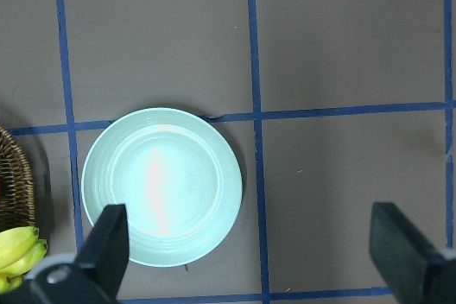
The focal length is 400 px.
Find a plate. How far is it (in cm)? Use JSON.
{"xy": [161, 162], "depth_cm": 51.1}
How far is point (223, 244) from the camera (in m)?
0.522
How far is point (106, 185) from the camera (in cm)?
51.1
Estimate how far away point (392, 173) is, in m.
0.511
